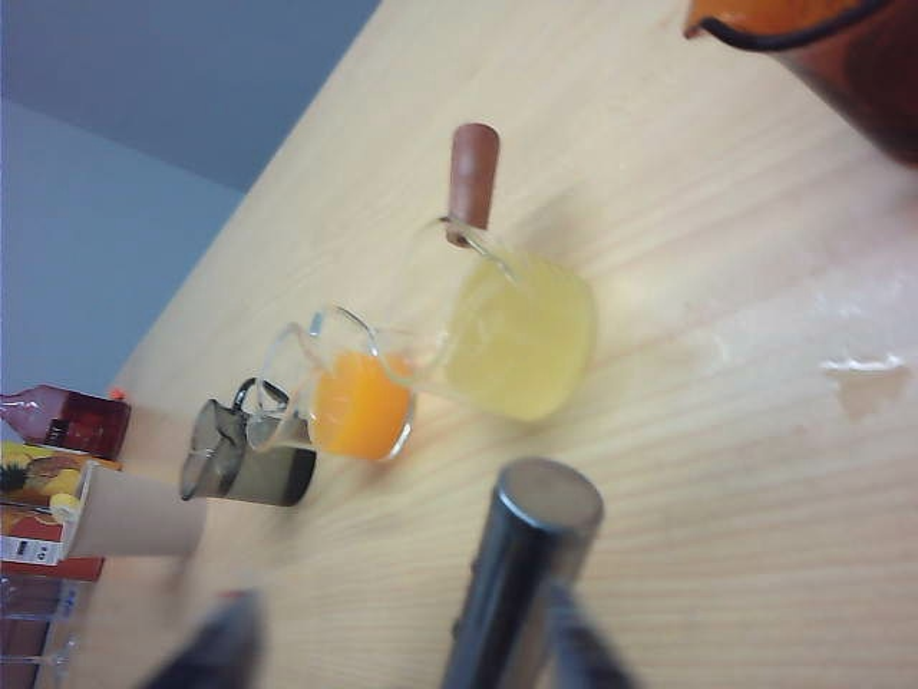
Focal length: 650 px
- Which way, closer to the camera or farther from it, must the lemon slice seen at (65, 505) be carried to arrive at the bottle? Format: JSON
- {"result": "farther"}
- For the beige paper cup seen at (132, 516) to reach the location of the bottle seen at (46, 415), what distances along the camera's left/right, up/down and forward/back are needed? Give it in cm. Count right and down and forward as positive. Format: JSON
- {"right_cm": -37.1, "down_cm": -2.5, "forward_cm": 47.4}
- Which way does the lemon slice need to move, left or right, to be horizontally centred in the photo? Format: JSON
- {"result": "right"}
